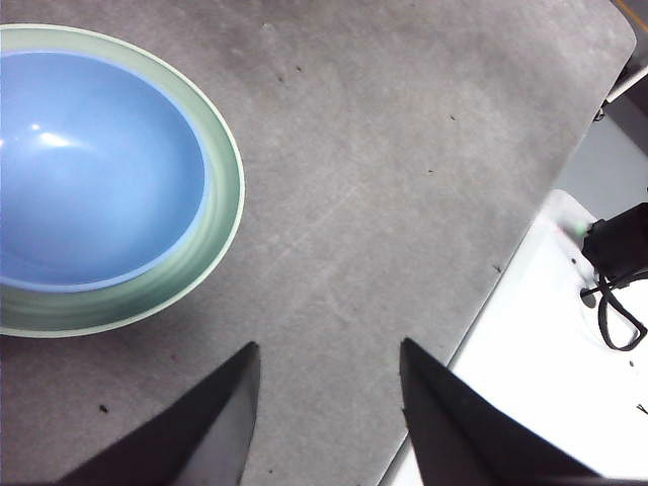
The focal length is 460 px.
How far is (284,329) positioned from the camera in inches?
12.10

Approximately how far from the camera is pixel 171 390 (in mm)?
265

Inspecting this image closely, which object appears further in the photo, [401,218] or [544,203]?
[544,203]

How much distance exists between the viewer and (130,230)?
280 millimetres

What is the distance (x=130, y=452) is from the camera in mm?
74

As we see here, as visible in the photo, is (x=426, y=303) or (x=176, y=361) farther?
(x=426, y=303)

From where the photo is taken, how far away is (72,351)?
252 mm

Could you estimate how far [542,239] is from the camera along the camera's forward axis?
1.492 ft

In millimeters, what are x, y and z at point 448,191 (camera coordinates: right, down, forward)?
(108, -48, 425)

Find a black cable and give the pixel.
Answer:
(617, 281)

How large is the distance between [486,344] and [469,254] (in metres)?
0.079

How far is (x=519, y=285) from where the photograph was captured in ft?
1.369

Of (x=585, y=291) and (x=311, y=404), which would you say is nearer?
(x=311, y=404)

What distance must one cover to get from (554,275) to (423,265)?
15.1 centimetres

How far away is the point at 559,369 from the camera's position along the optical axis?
1.306 ft

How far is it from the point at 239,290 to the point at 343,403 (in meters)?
0.102

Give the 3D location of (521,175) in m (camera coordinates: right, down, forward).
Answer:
(0.198, -0.071, 0.481)

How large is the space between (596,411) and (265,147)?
1.173 ft

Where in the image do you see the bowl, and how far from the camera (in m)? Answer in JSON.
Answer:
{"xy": [91, 167], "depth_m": 0.283}
